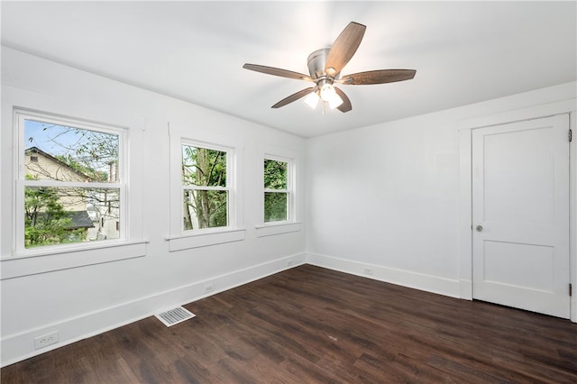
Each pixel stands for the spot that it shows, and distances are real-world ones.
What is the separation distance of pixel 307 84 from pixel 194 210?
2.15m

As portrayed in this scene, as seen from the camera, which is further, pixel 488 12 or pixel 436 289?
pixel 436 289

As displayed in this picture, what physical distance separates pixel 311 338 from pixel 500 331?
187 cm

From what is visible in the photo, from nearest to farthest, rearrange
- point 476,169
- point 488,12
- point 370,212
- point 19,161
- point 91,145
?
point 488,12 → point 19,161 → point 91,145 → point 476,169 → point 370,212

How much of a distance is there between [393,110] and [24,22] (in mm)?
3647

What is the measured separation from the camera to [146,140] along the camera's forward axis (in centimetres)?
272

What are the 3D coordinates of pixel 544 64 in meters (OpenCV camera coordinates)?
(2.32, -1.16, 2.20)

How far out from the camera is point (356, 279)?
387cm

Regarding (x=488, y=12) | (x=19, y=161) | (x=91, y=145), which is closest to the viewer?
(x=488, y=12)

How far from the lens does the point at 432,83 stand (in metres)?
2.53

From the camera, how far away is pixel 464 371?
1827mm

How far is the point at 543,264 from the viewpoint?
273 cm

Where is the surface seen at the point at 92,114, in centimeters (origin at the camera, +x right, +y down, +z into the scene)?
(-190, -76, 235)

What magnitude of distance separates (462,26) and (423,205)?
240 centimetres

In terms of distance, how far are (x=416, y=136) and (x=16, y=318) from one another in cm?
476

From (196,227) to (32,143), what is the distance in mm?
1770

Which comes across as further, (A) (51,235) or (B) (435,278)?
(B) (435,278)

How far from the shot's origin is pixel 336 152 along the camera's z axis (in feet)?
14.6

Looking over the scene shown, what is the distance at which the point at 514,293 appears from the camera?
113 inches

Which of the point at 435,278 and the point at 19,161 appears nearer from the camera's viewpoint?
the point at 19,161

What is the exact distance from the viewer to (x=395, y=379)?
5.77ft

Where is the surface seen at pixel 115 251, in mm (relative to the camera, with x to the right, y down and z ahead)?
(-1756, 601, 2465)

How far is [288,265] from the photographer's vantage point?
4.41 meters
